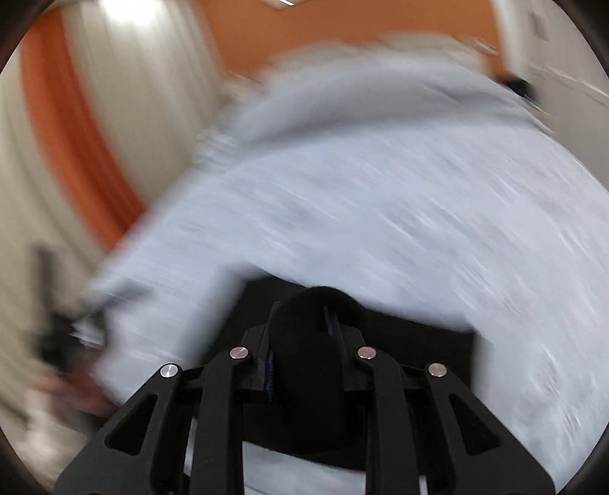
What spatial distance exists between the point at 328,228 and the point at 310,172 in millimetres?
253

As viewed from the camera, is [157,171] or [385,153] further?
[157,171]

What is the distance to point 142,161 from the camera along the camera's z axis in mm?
1250

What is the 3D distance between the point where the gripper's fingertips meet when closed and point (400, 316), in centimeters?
18.4

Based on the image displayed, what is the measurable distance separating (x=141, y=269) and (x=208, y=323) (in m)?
0.402

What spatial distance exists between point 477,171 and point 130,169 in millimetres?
1749

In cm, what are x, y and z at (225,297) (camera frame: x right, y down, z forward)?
(-13.5, 8.7, 39.0)

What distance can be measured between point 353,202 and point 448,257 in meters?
0.223

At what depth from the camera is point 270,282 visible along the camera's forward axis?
380 millimetres

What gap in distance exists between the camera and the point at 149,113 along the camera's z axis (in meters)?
1.214

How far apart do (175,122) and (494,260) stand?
6.555ft

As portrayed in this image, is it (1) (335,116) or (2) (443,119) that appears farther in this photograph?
(1) (335,116)

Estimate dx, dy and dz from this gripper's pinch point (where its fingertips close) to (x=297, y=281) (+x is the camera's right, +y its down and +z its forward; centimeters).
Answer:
(-0.9, 1.6, 23.3)

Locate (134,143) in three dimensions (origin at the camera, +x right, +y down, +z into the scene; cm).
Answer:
(-114.1, -71.2, 116.9)

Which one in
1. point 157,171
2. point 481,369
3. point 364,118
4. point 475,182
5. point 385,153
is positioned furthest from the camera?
point 157,171

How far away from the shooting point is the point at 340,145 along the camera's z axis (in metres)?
0.690

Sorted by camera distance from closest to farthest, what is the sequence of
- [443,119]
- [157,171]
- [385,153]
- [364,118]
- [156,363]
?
1. [156,363]
2. [385,153]
3. [443,119]
4. [364,118]
5. [157,171]

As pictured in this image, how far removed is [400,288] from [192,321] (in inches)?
13.68

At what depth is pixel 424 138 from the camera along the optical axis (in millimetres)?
567

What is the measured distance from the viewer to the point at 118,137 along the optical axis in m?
1.046

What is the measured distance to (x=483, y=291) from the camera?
233 millimetres

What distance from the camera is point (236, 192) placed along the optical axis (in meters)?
0.692

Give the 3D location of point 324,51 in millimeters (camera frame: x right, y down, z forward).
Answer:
(164, -1520, 1330)

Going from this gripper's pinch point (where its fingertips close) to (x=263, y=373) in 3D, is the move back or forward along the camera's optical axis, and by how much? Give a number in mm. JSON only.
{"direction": "back", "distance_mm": 54}

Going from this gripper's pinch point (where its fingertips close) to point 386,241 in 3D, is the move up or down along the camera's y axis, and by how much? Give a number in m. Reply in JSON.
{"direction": "up", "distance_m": 0.048}

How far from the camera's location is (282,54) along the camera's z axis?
1.557 m

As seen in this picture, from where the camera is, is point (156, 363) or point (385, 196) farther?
point (385, 196)
